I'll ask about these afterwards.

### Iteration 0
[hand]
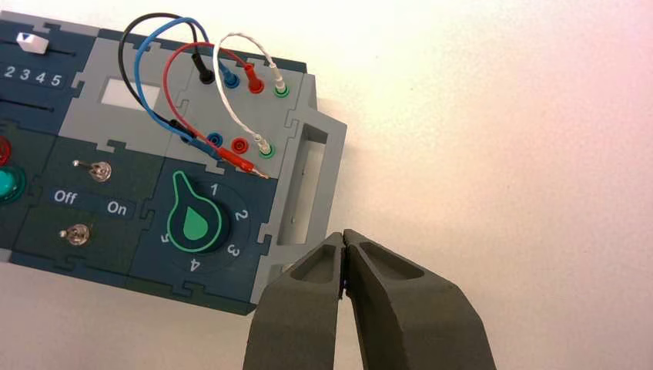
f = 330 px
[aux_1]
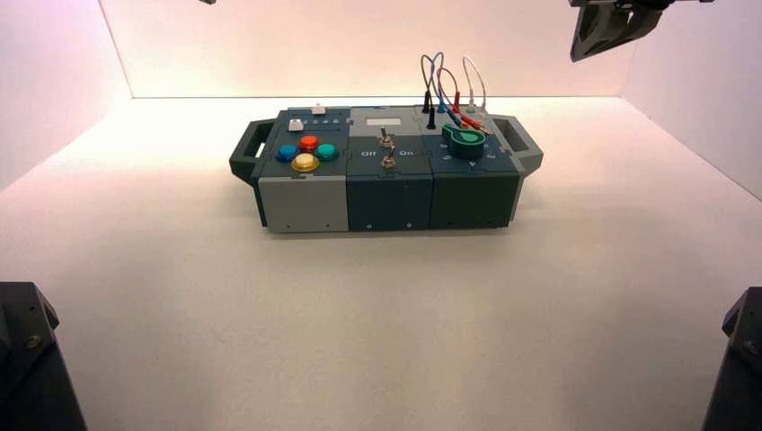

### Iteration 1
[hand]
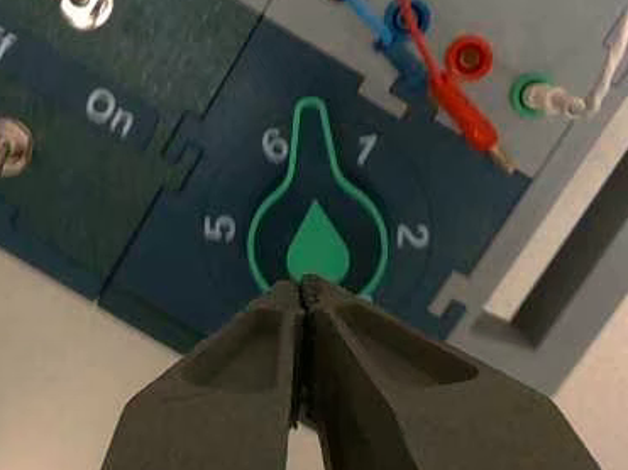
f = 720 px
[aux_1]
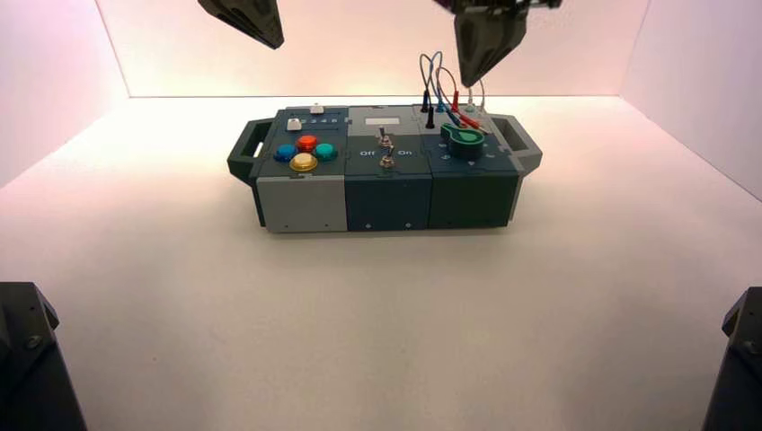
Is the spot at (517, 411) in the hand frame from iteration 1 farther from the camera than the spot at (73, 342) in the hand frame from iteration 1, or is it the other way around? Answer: The spot at (73, 342) in the hand frame from iteration 1.
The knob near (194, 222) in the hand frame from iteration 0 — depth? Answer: About 9.6 in.
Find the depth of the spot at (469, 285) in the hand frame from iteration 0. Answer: About 13.1 in.
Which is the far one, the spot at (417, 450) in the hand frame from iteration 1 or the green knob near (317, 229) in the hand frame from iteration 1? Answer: The green knob near (317, 229) in the hand frame from iteration 1.
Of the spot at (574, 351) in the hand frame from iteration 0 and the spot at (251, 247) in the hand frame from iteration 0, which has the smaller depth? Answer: The spot at (251, 247) in the hand frame from iteration 0.
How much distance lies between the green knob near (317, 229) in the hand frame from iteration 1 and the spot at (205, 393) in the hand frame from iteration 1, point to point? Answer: About 5.0 in.
